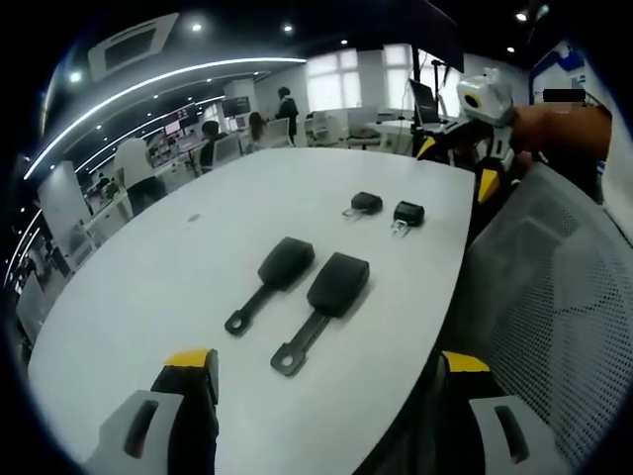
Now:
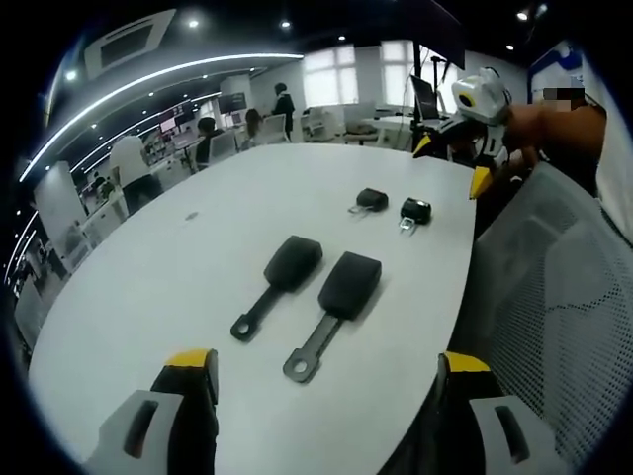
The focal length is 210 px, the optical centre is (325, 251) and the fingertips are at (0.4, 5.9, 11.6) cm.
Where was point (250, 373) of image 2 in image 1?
[241, 366]
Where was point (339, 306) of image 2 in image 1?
[327, 304]
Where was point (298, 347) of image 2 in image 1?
[286, 342]
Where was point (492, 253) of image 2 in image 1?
[489, 257]
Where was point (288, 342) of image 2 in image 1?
[277, 337]
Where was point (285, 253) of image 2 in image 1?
[278, 254]
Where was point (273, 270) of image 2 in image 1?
[267, 270]
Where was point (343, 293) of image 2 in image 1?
[331, 292]
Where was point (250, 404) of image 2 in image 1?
[239, 395]
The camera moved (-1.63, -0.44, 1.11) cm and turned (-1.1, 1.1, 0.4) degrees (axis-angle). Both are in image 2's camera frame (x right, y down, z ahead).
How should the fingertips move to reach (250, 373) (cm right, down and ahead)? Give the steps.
In image 1: (241, 366)
Lens distortion: too large to triangulate
Estimated depth: about 17.3 cm
Right of the camera: about -7.4 cm
Down from the camera: about 12.1 cm
From the fingertips = (right, down, depth) - fingertips = (-7.4, 12.1, 17.3) - (0.4, 5.9, 11.6) = (-7.8, 6.2, 5.7) cm
Is that point where the fingertips would close? no
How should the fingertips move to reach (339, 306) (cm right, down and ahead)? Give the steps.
In image 1: (327, 304)
Lens distortion: small
Without the rotation = (327, 304) rotated by (1.1, -1.1, -0.4) degrees = (323, 300)
Parallax in x = 323 - 339 = -16 px
Pixels from centre = 323 - 325 = -2 px
Depth = (focal length * move right - pixels from centre * move ahead) / parallax = (210 * (-1.63) - (-2) * 1.11) / (-16) = (-342.3 - (-2.22)) / (-16) = -340.08 / (-16) = 21.3 cm
Right of the camera: about 1.5 cm
Down from the camera: about 5.7 cm
From the fingertips = (right, down, depth) - fingertips = (1.5, 5.7, 21.3) - (0.4, 5.9, 11.6) = (1.1, -0.2, 9.7) cm
Is that point where the fingertips would close? no
